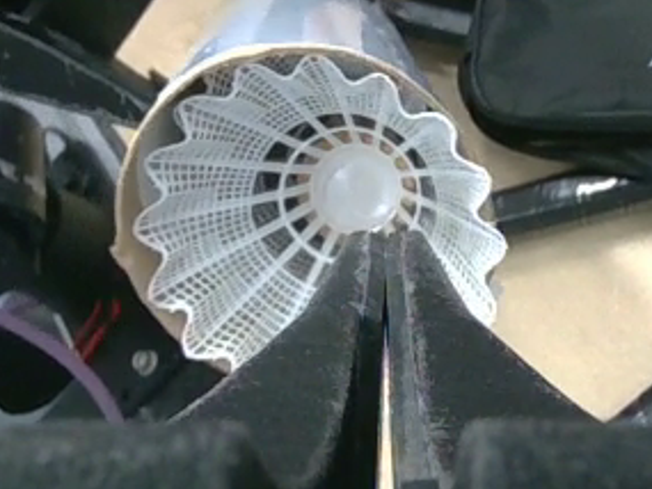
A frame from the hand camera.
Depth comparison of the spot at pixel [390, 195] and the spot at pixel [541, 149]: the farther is the spot at pixel [541, 149].
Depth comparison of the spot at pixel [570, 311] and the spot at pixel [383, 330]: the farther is the spot at pixel [570, 311].
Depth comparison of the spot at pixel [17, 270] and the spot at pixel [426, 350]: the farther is the spot at pixel [17, 270].
